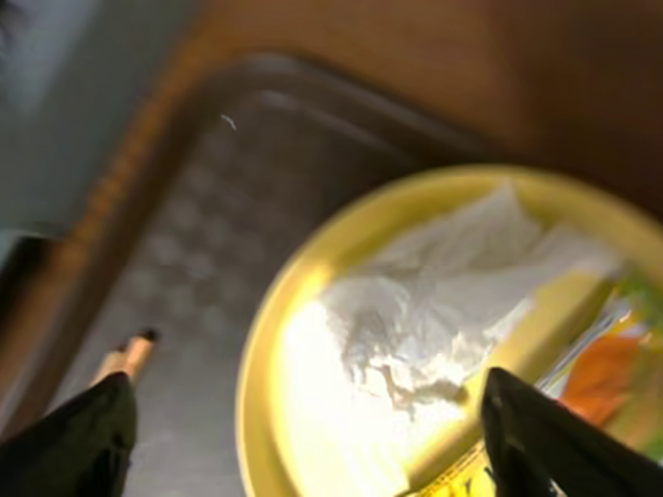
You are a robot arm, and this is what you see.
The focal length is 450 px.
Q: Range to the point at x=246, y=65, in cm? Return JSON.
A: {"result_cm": 20}
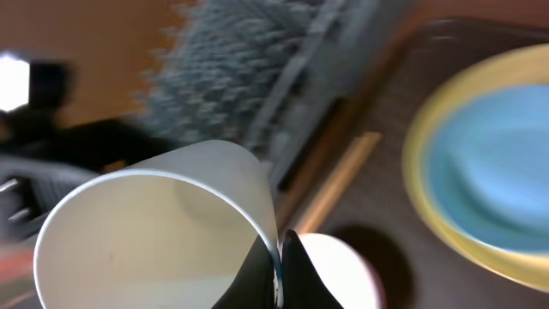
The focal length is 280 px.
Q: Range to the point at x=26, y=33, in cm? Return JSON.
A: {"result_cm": 54}
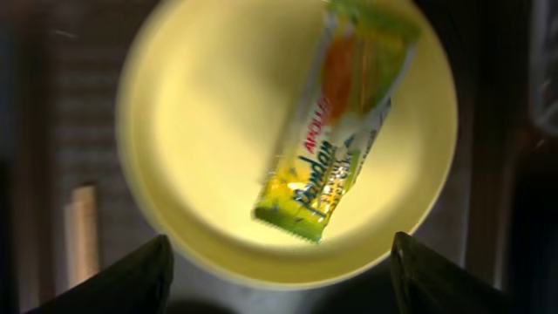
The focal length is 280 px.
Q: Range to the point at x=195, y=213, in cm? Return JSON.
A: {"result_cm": 17}
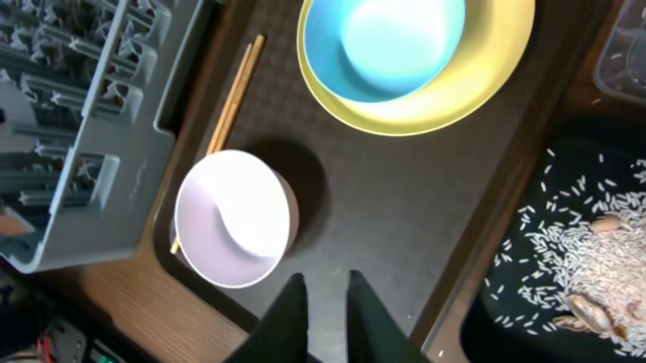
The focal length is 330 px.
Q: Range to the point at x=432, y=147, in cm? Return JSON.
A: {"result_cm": 27}
